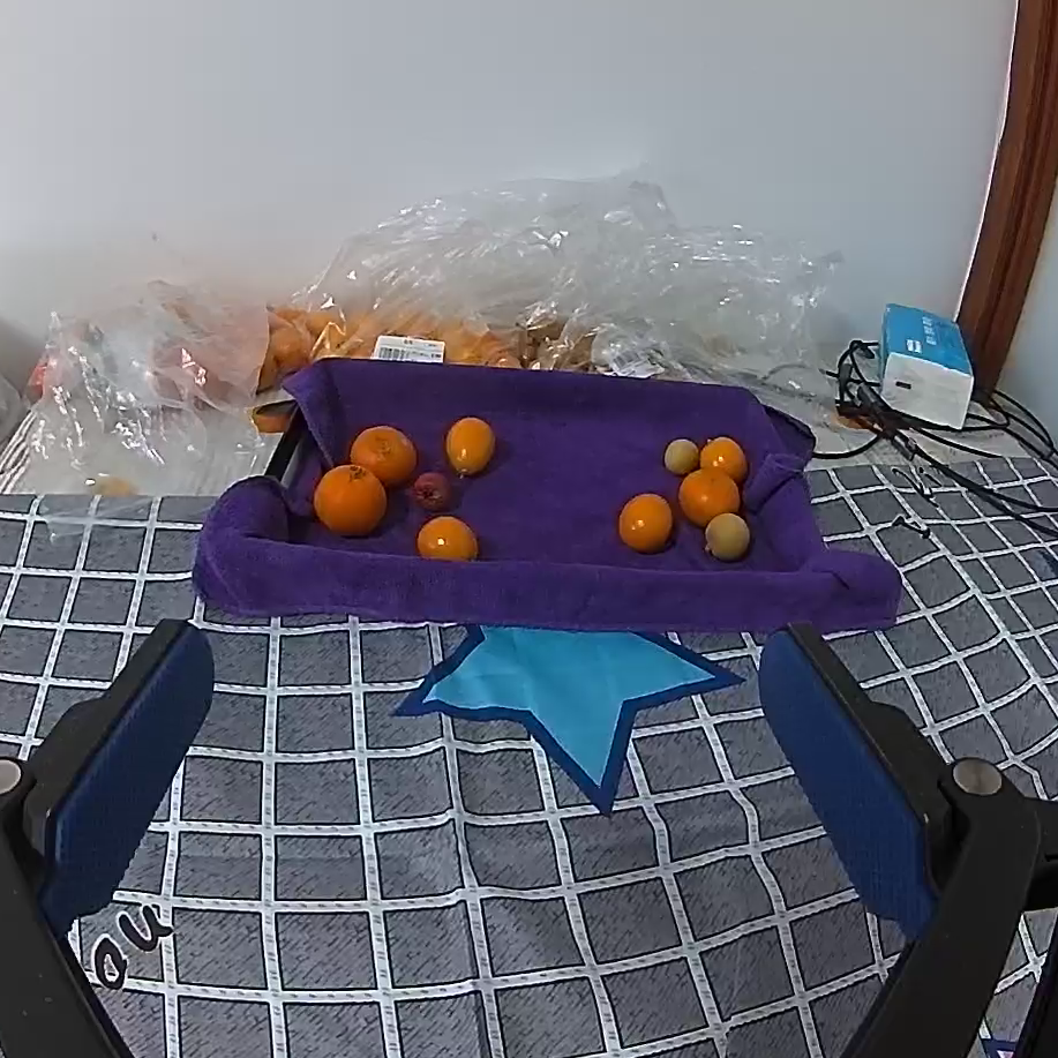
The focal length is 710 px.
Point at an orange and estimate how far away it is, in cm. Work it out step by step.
Pixel: (347, 502)
Edges: (313, 500), (385, 500)
Apparent size = 385 − 313 = 72 px
True size ≈ 4.2 cm
Distance = focal length × true size / apparent size = 710 × 4.2 / 72 = 41.4 cm
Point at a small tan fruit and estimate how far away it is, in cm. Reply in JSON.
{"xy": [726, 538], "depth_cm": 40.1}
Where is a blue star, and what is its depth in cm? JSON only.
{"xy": [578, 689], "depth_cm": 33.6}
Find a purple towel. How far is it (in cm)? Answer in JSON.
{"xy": [578, 439], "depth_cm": 51.0}
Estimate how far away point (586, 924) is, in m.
0.230
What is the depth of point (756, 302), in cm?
59.0
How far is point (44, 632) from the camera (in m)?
0.328
